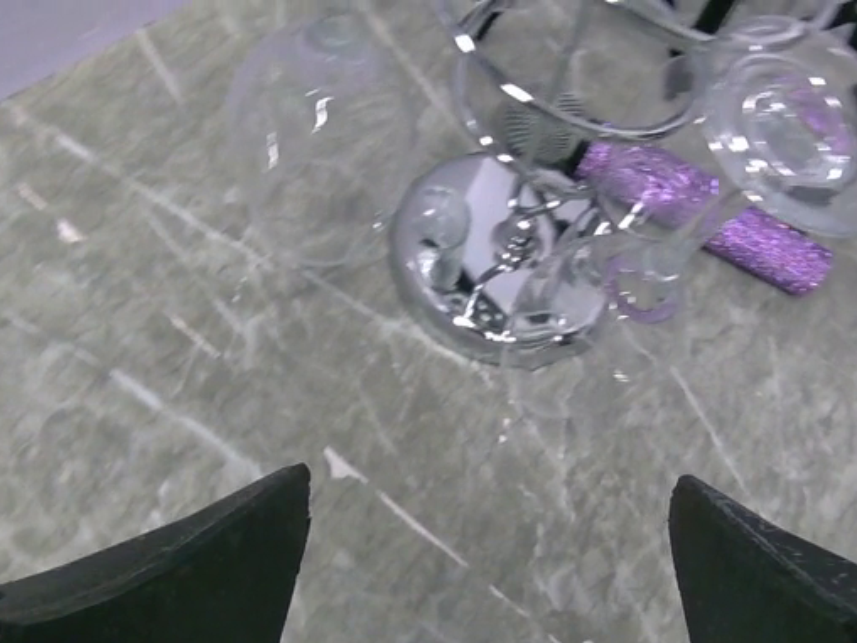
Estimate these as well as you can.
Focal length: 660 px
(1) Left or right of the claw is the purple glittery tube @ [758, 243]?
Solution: right
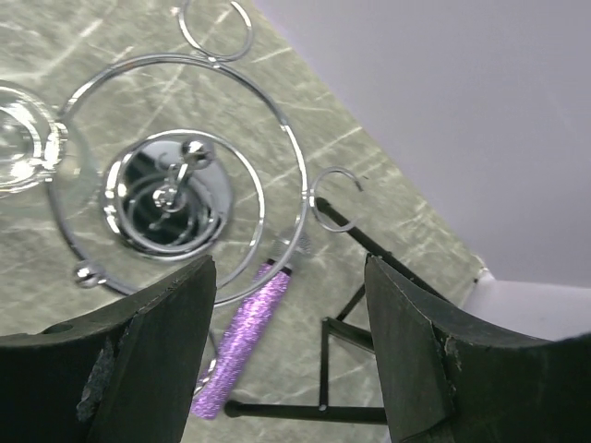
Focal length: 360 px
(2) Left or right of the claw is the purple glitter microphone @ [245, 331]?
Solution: left
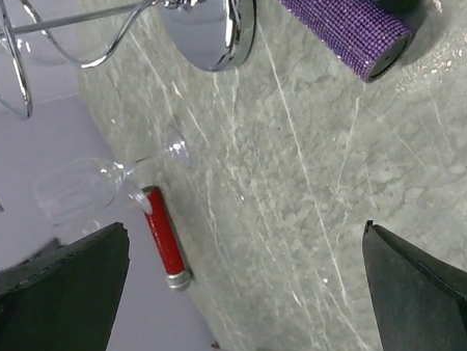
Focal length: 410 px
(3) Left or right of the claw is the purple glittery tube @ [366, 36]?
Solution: right
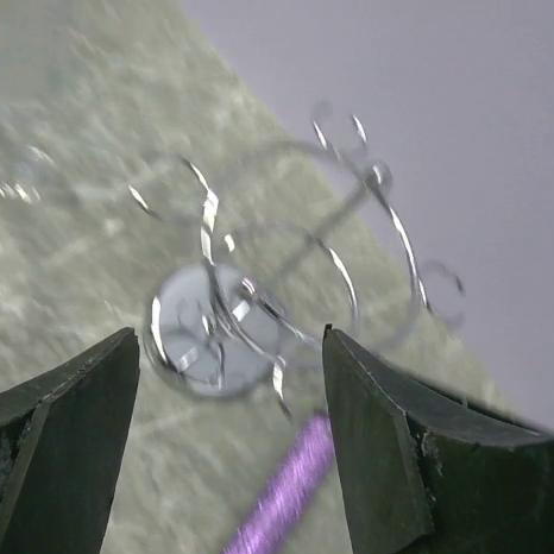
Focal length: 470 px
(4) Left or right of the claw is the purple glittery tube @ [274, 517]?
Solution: right
